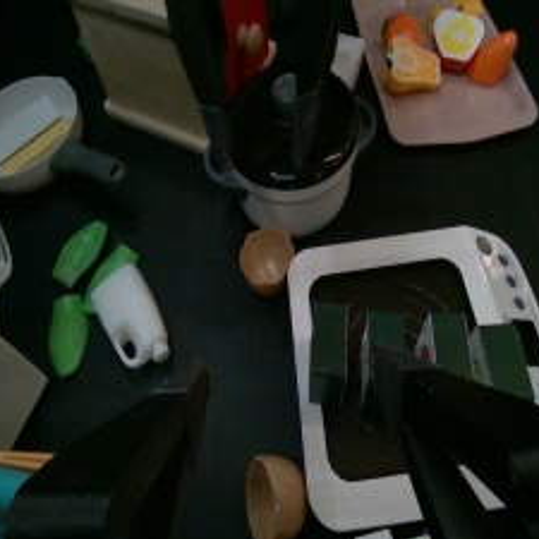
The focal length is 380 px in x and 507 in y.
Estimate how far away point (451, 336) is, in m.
0.208
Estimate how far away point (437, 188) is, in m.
0.337
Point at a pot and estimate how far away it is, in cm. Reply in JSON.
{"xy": [65, 156], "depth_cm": 34.2}
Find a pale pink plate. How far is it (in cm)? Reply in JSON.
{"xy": [461, 111], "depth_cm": 36.7}
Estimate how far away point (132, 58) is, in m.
0.343
